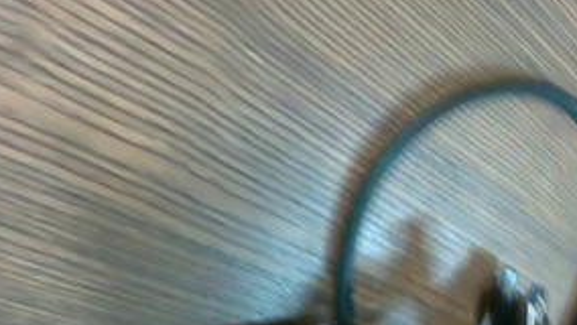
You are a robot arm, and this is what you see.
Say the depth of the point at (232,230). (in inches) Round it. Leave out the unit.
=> 7
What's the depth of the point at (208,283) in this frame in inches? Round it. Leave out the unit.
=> 7
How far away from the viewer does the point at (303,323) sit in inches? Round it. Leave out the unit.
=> 8
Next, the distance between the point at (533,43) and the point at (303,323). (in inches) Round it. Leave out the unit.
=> 5
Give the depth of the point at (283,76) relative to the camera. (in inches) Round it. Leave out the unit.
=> 7
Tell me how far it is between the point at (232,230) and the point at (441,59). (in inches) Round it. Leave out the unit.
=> 3
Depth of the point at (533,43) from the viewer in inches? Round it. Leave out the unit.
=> 9
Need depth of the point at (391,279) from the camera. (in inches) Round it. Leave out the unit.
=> 9
